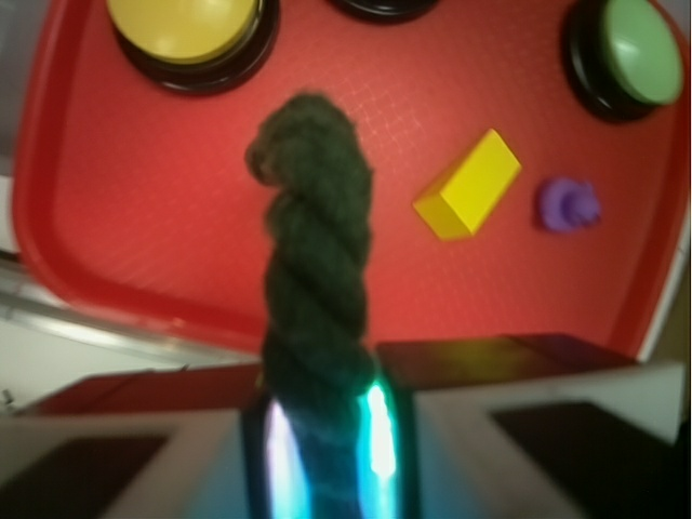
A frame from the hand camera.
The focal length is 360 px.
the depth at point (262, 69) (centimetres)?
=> 18.0 centimetres
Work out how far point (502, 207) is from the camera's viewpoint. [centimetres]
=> 20.7 centimetres
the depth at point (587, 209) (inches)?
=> 7.3 inches
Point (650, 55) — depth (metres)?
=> 0.161 metres
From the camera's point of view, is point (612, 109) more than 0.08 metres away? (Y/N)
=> Y
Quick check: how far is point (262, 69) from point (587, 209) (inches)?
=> 7.4 inches
